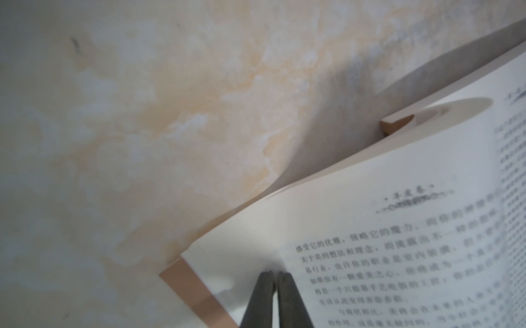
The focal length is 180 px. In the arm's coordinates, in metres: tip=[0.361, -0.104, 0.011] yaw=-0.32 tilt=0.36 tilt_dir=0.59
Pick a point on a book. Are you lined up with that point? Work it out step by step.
Book: at (395, 235)
Spot straight below the gripper: (265, 270)
Offset right in the image ≈ 0.046 m
Offset up in the image ≈ 0.029 m
Image right, in the arm's axes = (cos(yaw), sin(yaw)) = (cos(-0.32), sin(-0.32)) = (0.949, -0.315)
Image up, in the arm's axes = (-sin(yaw), cos(yaw)) = (0.315, 0.949)
Move = offset right * image right + offset up * image up = 0.046 * (0.949, -0.315) + 0.029 * (0.315, 0.949) = (0.053, 0.013) m
Goal = tip + move = (0.361, -0.104) + (0.053, 0.013) = (0.414, -0.091) m
Distance to move = sqrt(0.053^2 + 0.013^2) = 0.055 m
Lined up (within 0.02 m)? 0.055 >= 0.02, so no
